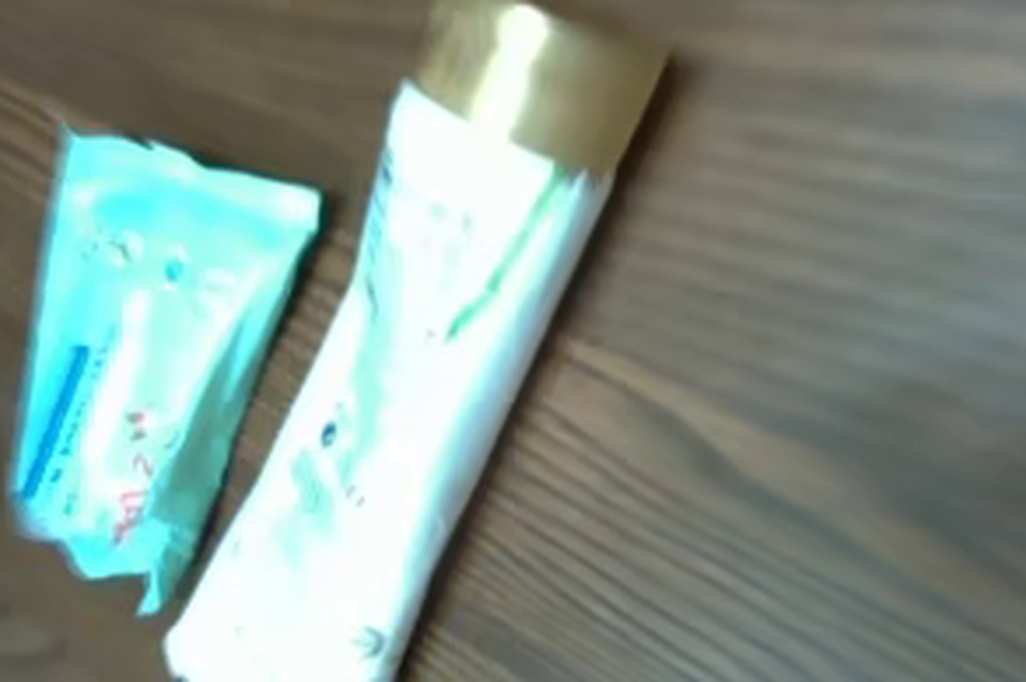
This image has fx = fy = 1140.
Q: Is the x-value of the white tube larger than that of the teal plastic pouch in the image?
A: Yes
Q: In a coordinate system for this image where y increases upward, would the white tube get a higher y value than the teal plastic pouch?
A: Yes
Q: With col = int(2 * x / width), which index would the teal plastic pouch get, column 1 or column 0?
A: Column 0
